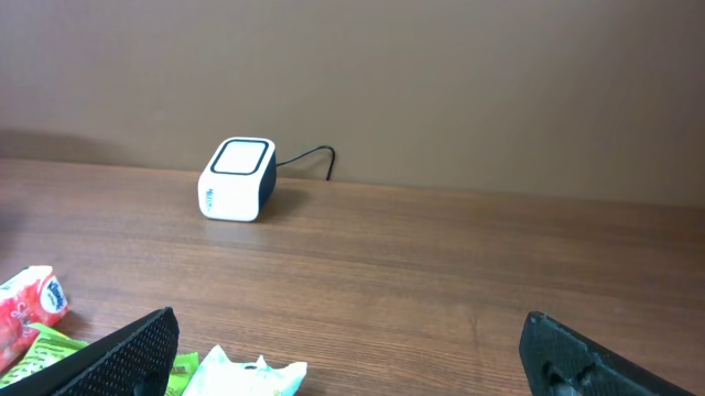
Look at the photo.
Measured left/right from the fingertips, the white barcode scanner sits 15.5 cm to the left.
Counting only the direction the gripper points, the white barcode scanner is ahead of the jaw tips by 38.6 cm.
